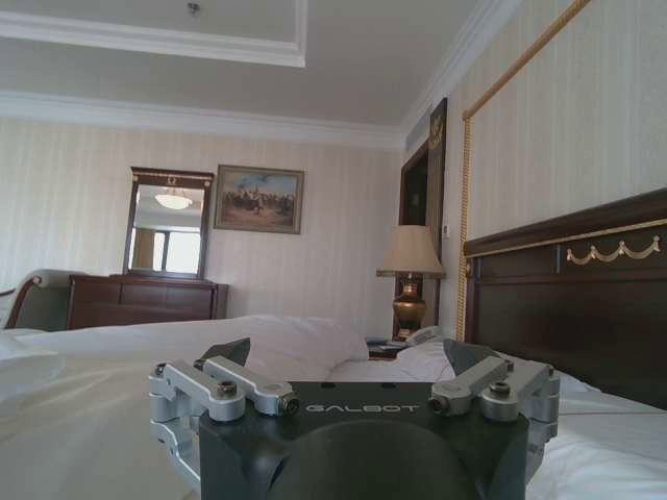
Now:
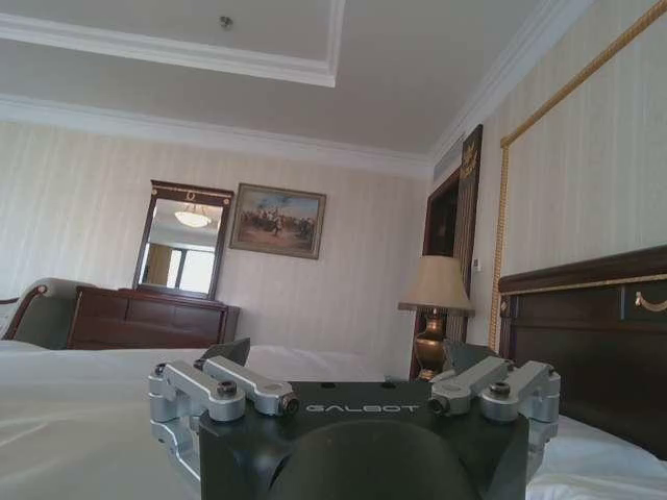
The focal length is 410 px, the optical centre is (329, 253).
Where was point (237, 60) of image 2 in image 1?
[207, 45]
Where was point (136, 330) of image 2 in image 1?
[131, 313]
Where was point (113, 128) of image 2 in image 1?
[87, 117]
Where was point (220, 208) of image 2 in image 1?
[201, 190]
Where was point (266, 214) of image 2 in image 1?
[247, 193]
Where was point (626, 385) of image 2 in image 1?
[561, 327]
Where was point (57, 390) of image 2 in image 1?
[107, 352]
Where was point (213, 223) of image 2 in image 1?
[194, 205]
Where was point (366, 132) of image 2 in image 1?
[338, 108]
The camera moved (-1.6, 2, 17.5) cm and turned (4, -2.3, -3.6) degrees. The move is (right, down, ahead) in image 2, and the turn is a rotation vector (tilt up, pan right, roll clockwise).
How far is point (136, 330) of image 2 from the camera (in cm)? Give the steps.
Same point in image 1: (131, 313)
Lens distortion: small
Corrected for the turn = (131, 313) rotated by (-4, 2.3, 3.6) degrees = (145, 329)
Parallax in x = 145 − 136 = 9 px, too small to triangulate
Estimated depth ≈ 296.2 cm
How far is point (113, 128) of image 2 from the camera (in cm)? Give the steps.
Same point in image 1: (87, 117)
Lens distortion: small
Corrected for the turn = (87, 117) rotated by (-4, 2.3, 3.6) degrees = (121, 137)
Parallax in y = 137 − 128 = 9 px, too small to triangulate
Estimated depth ≈ 362.5 cm
